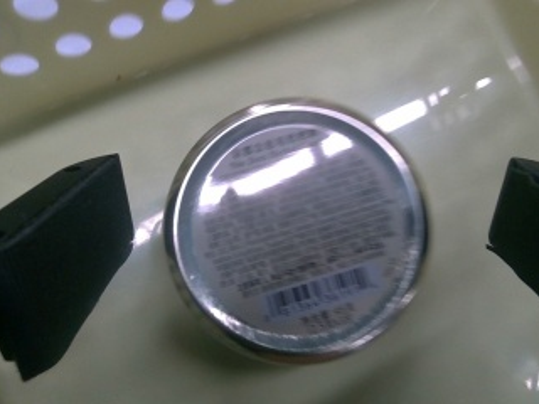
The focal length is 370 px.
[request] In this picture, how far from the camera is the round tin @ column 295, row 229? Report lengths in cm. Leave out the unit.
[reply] 9.0
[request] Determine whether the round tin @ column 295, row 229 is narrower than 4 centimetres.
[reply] no
